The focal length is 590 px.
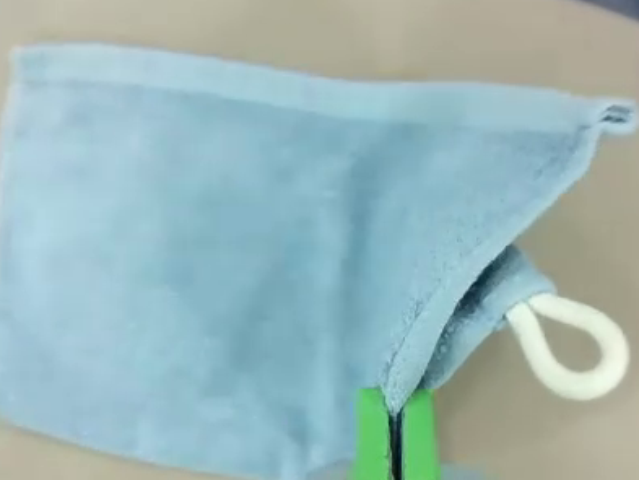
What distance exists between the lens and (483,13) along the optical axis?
0.915 ft

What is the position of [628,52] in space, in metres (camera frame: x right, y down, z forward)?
(0.165, -0.105, 0.279)

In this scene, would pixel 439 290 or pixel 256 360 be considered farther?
pixel 256 360

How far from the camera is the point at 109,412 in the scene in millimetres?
291

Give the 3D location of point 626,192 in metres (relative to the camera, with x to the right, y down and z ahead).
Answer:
(0.162, -0.027, 0.283)

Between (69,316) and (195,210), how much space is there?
0.291ft

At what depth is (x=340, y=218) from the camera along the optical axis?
0.927 ft

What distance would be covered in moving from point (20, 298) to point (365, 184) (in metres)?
0.191

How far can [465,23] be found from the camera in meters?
0.279

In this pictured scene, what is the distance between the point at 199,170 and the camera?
0.283 m

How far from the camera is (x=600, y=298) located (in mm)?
286

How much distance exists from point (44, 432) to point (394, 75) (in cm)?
26.7

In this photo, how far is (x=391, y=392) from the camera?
0.137m

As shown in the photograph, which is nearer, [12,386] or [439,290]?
[439,290]

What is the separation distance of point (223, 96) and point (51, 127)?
0.094m

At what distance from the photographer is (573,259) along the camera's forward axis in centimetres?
28.5

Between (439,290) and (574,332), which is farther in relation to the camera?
(574,332)

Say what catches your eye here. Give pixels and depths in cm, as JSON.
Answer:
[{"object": "towel", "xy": [213, 259], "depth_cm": 28.6}]
